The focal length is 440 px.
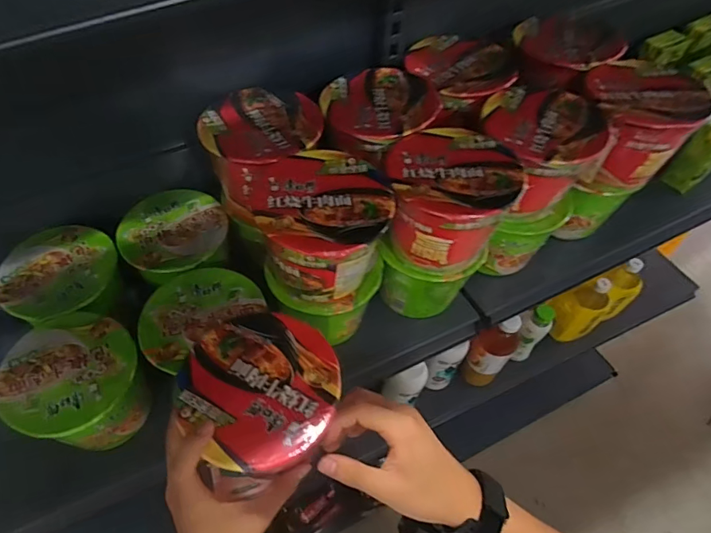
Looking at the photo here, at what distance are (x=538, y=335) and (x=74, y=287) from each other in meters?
0.91

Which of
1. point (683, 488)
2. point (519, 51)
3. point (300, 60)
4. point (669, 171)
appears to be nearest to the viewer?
point (300, 60)

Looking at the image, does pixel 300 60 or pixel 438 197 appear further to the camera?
pixel 300 60

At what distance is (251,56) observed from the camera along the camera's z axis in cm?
53.5

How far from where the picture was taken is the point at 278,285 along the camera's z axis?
48.7 cm

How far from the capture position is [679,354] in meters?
1.57

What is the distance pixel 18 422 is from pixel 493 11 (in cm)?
90.7

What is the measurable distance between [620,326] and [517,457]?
22.38 inches

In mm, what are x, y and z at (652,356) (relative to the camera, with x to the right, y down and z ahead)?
(978, 311, 1564)

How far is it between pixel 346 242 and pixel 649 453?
61.69 inches

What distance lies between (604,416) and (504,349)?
87.6 cm

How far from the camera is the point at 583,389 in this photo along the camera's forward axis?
1580mm

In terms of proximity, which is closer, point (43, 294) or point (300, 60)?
point (43, 294)

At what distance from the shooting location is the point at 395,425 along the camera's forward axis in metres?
0.36

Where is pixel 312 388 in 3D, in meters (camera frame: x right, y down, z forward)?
(-0.036, 0.100, 0.349)

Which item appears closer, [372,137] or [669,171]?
[372,137]

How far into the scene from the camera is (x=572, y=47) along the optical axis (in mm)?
626

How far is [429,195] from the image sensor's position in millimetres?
442

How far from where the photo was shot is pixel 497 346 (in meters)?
0.93

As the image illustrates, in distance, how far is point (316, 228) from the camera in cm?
40.8

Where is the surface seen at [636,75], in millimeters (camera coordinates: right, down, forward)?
(330, -222, 594)

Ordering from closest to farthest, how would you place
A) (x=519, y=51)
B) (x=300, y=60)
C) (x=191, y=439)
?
(x=191, y=439), (x=300, y=60), (x=519, y=51)

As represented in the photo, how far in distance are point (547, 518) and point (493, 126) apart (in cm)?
142.6
